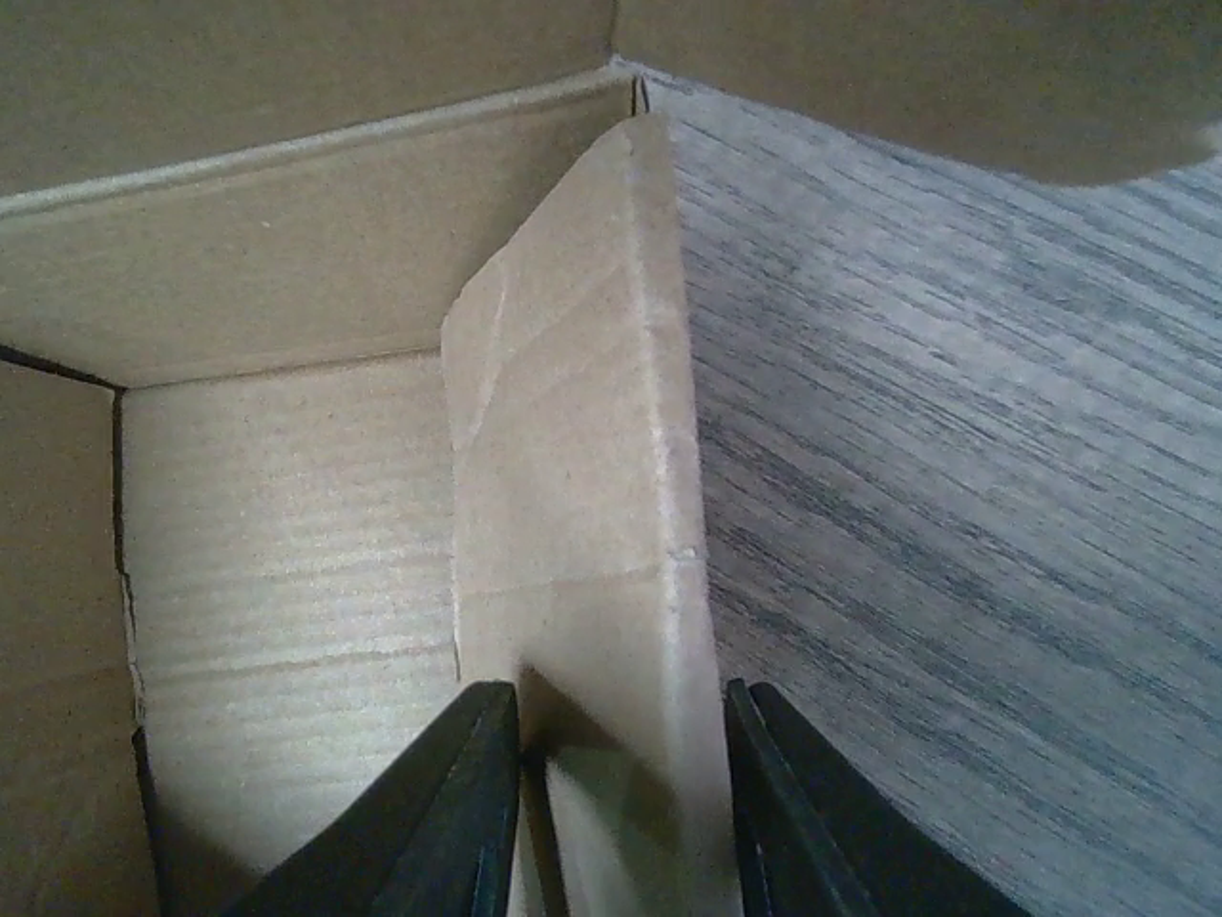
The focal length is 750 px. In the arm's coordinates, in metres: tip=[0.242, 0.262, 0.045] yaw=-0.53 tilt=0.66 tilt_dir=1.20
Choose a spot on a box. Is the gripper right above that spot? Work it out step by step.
Box: pixel (350, 425)
Where the gripper would land: (619, 727)
Offset right in the picture ~ -0.054 m
Offset up in the picture ~ 0.049 m
Picture right, in the arm's axes = (cos(yaw), sin(yaw)) = (cos(-0.53), sin(-0.53)) = (0.863, -0.506)
Picture up, in the arm's axes = (-sin(yaw), cos(yaw)) = (0.506, 0.863)
Move = offset right * picture right + offset up * picture up = -0.054 * (0.863, -0.506) + 0.049 * (0.506, 0.863) = (-0.022, 0.070) m
New position = tip + move = (0.242, 0.262) + (-0.022, 0.070) = (0.220, 0.332) m
Distance to move = sqrt((-0.022)**2 + 0.070**2) = 0.073 m
Lined up (within 0.02 m)? 0.073 >= 0.02, so no
